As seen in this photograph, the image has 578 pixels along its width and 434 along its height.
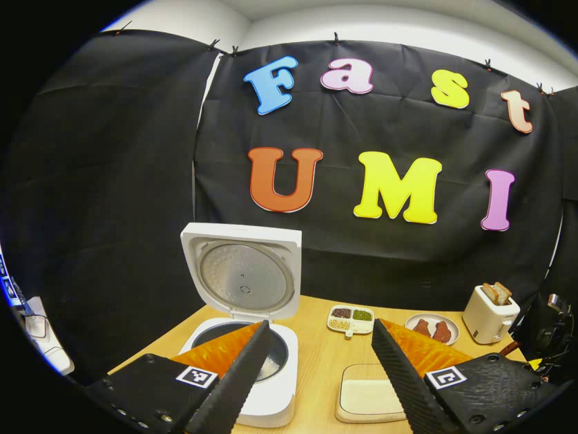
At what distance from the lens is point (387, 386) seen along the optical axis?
12.03 inches

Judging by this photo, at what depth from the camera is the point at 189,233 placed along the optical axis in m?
0.369

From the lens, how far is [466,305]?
2.183 ft

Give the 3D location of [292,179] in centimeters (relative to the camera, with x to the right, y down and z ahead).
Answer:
(1.1, -17.1, 87.6)

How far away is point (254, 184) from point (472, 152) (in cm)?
91.8

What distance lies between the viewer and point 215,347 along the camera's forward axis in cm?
10.1

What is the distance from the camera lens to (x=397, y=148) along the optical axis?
2.406ft

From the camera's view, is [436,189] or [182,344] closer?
[182,344]

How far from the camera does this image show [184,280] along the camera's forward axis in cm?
93.3

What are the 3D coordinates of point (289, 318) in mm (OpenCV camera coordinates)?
(-10, 365, 634)

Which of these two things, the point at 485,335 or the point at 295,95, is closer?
the point at 485,335

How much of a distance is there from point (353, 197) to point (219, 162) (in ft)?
1.983

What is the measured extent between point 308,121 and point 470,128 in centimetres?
67.6

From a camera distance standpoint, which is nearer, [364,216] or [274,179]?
[364,216]

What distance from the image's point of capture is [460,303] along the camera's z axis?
2.235ft

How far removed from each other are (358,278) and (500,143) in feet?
3.014

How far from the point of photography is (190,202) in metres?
0.947
